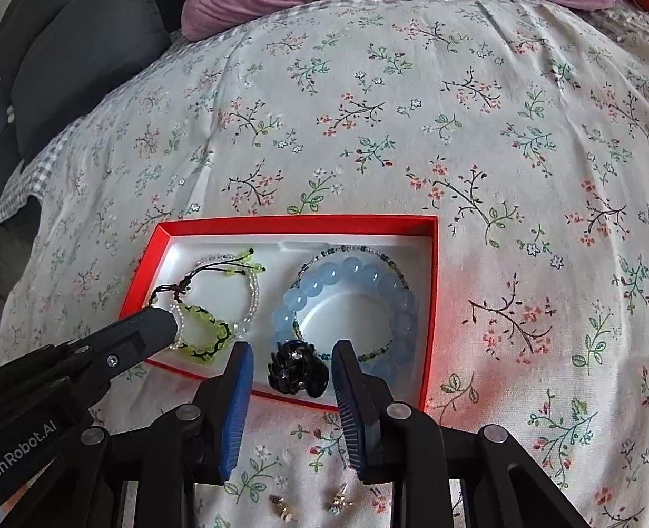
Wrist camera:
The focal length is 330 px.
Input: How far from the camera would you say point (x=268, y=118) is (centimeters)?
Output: 28.3 centimeters.
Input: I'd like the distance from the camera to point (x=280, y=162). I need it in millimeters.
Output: 262 millimeters.
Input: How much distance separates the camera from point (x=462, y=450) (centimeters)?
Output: 6.8 centimeters.
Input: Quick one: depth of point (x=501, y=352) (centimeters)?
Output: 15.5 centimeters.
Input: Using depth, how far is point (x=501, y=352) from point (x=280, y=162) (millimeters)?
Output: 217 millimeters.
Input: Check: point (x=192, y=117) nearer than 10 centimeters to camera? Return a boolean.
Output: False
